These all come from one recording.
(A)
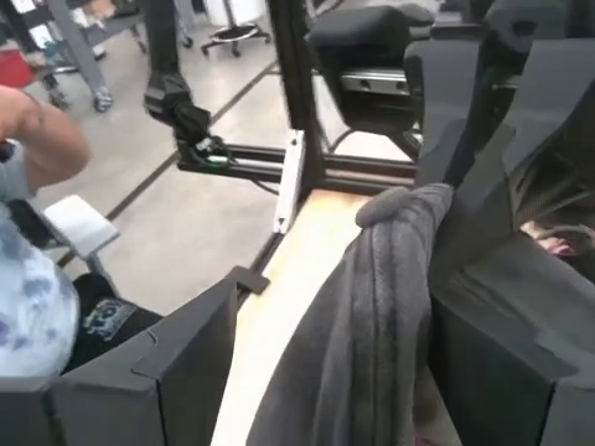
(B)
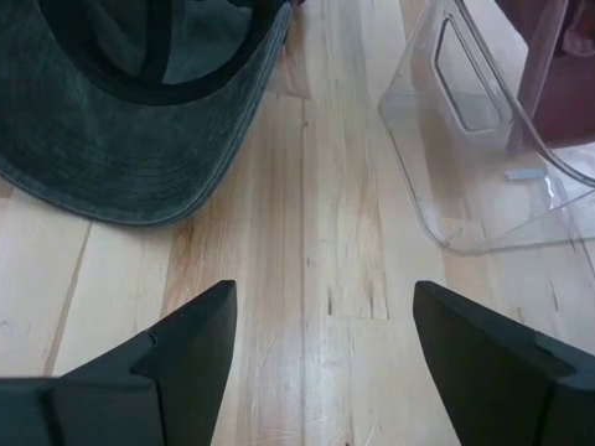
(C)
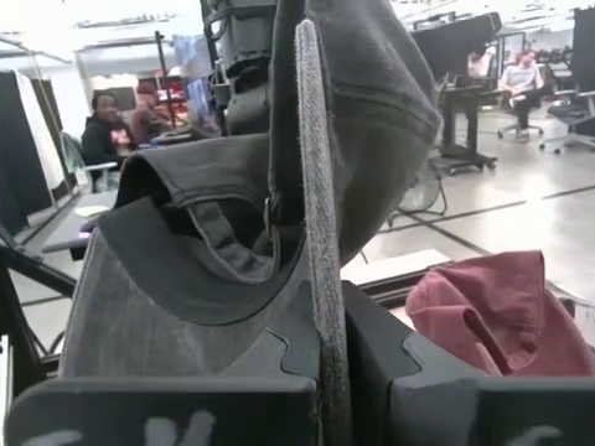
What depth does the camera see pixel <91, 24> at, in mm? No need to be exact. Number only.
4248

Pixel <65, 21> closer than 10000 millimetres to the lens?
Yes

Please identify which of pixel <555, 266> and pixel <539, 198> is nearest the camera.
pixel <555, 266>

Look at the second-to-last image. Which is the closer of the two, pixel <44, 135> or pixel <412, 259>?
pixel <44, 135>

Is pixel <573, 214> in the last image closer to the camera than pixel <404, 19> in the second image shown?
No

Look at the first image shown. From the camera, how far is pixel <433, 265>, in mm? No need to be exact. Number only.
121

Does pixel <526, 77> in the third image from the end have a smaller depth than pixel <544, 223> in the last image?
Yes

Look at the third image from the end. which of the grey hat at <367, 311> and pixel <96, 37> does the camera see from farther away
pixel <96, 37>

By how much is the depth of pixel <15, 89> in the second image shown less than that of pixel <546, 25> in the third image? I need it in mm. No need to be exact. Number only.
4339

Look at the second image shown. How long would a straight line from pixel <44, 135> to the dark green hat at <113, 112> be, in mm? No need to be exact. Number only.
39

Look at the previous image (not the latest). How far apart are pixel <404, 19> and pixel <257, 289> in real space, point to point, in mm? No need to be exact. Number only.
310

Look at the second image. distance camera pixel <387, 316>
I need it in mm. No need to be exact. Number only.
242

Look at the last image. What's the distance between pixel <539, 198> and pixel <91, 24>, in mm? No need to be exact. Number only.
4849

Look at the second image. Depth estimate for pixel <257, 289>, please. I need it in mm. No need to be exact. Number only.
227

